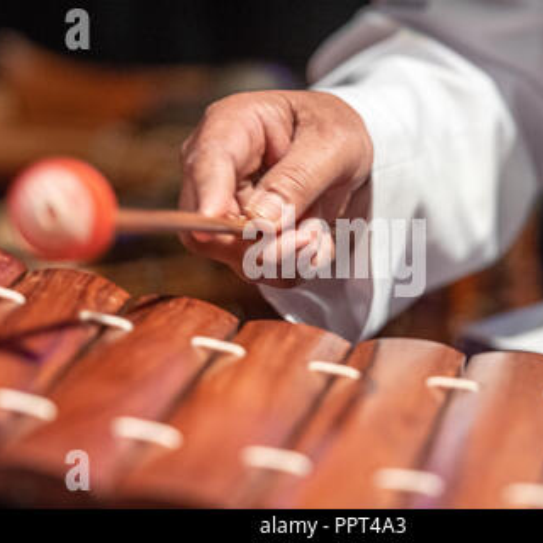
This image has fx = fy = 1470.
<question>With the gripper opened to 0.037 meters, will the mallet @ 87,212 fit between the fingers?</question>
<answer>no</answer>
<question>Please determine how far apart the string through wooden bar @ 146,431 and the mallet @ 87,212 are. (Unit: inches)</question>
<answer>I'd say 4.8 inches.</answer>
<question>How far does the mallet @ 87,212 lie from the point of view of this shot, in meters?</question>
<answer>About 0.786 meters.</answer>
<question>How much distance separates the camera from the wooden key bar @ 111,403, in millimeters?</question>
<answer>Roughly 806 millimeters.</answer>
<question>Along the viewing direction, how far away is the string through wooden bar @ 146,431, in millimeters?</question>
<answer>Close to 796 millimeters.</answer>
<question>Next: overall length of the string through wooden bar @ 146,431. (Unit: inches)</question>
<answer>It's 1.5 inches long.</answer>
